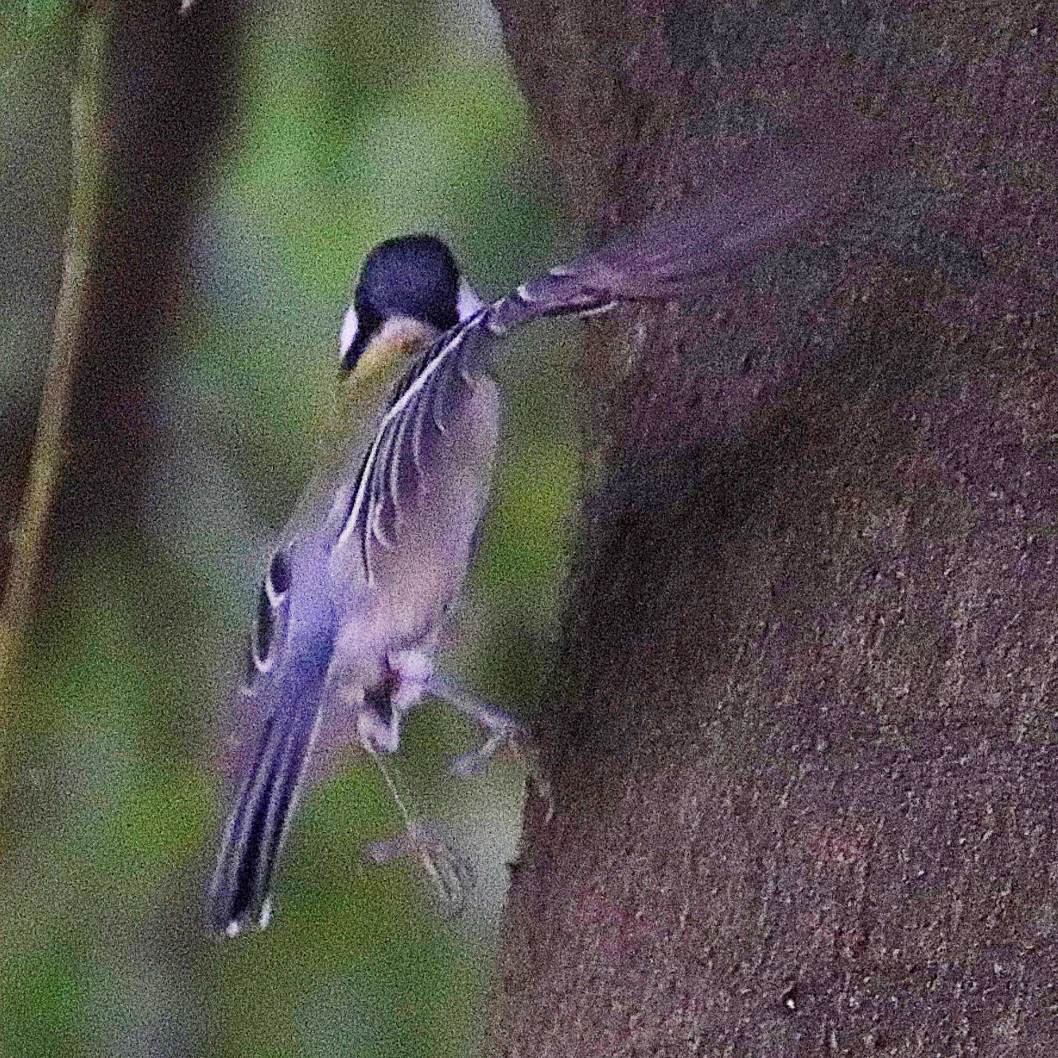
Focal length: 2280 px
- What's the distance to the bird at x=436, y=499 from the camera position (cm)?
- 40.4cm.
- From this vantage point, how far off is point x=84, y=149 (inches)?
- 20.6in.
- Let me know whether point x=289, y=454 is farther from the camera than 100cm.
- No.
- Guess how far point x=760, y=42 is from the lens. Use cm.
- 40.9cm.
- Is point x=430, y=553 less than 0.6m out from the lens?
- Yes.
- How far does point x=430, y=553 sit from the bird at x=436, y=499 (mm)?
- 14mm.
